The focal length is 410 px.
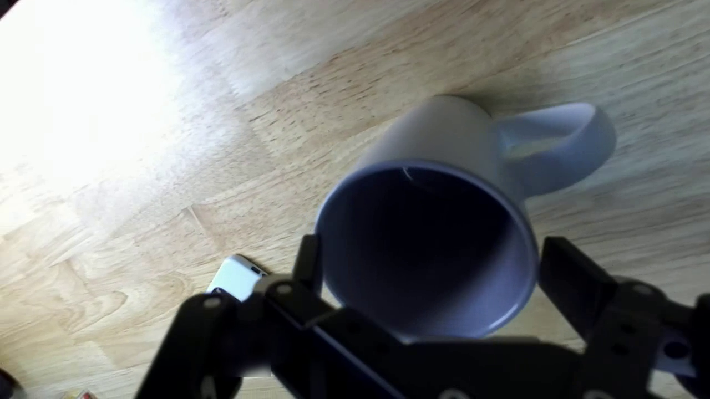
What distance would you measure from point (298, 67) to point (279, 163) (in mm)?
73

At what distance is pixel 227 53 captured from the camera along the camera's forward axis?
0.899 ft

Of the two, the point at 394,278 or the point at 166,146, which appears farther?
the point at 166,146

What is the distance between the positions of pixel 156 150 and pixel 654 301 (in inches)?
13.14

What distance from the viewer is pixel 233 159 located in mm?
313

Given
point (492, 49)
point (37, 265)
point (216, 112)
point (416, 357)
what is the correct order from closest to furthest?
1. point (416, 357)
2. point (492, 49)
3. point (216, 112)
4. point (37, 265)

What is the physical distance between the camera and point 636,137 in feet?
0.756

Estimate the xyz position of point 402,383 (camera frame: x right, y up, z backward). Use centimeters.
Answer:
(0.8, -3.3, -7.3)

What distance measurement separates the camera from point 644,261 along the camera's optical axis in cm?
26.3

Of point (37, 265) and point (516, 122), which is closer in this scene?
point (516, 122)

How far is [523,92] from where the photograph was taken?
0.236 metres

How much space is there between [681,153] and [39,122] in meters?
0.473

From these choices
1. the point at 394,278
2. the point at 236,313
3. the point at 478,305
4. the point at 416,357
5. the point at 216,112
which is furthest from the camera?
the point at 216,112

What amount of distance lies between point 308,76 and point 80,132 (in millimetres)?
216

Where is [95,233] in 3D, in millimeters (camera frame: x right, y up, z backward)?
(-256, -31, -398)

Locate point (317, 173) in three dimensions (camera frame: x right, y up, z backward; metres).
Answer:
(-0.029, 0.021, -0.298)

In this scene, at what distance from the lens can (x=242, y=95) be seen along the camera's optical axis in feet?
0.936

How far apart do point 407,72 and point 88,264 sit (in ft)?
1.263

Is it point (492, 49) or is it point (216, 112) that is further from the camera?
point (216, 112)

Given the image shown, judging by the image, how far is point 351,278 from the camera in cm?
18.1

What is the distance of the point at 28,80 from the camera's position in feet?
1.089

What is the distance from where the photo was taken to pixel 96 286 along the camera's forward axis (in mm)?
439

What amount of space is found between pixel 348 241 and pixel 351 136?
110 mm
